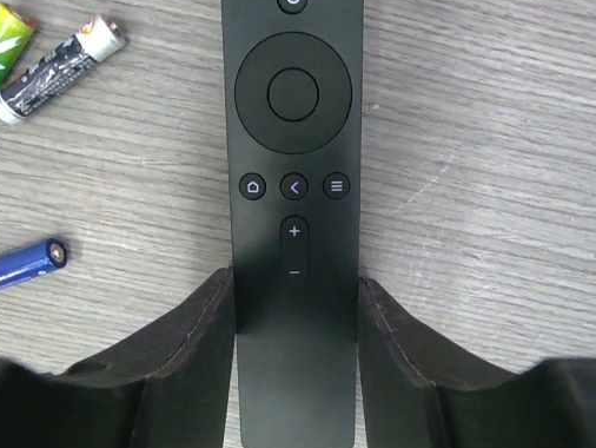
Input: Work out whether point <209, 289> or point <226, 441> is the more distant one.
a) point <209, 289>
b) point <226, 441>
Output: b
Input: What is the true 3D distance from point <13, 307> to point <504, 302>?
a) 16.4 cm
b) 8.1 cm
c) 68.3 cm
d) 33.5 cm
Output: a
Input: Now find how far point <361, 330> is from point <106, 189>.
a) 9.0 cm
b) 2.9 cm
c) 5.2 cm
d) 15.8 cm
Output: a
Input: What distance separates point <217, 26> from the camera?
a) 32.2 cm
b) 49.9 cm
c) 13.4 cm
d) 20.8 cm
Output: c
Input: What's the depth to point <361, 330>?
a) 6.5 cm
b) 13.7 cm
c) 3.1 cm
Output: b
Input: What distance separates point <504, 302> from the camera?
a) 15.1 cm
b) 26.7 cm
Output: a
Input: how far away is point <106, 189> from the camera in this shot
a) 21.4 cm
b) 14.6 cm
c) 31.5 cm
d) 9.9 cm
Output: b
